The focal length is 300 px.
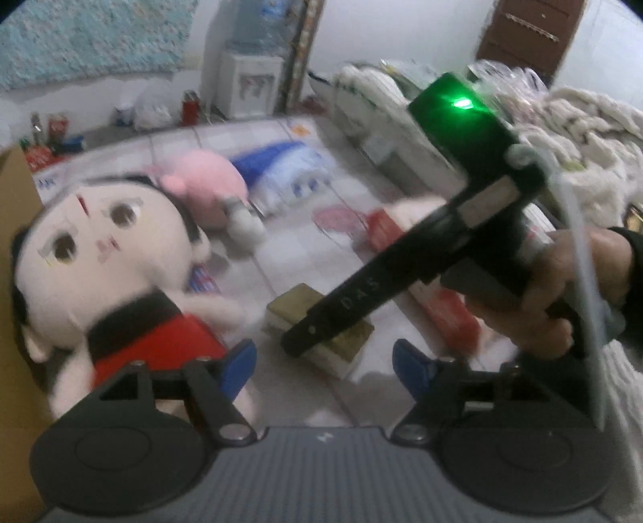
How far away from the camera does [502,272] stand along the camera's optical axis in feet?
0.51

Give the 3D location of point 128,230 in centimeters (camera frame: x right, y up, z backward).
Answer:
(-12.0, 2.8, -15.6)

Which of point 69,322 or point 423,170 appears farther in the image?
point 423,170

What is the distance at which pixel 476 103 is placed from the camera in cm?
12.8

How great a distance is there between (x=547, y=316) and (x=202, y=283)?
0.822ft

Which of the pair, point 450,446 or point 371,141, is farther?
point 371,141

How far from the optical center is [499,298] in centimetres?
16.4

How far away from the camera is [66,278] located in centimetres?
12.6

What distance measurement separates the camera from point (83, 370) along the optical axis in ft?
0.41

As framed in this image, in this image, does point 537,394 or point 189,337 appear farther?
point 189,337

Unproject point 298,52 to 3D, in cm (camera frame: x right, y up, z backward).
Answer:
(-14.3, 120.0, -130.2)

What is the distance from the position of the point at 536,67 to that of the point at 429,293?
2.74 m

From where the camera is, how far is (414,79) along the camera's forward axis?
19.60 inches

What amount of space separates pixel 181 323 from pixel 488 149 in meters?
0.19

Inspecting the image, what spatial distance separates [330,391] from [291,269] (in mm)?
125

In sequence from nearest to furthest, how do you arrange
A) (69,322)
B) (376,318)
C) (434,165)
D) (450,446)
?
(450,446), (69,322), (376,318), (434,165)

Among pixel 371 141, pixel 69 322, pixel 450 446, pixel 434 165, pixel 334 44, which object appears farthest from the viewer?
pixel 334 44

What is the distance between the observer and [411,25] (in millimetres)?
1530

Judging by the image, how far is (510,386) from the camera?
7.7 cm

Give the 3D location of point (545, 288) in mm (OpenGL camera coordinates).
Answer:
(121, -6, -135)

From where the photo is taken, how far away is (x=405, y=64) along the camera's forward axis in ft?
1.76

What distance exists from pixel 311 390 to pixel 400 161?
13.57 inches

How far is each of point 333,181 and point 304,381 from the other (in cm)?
27.9
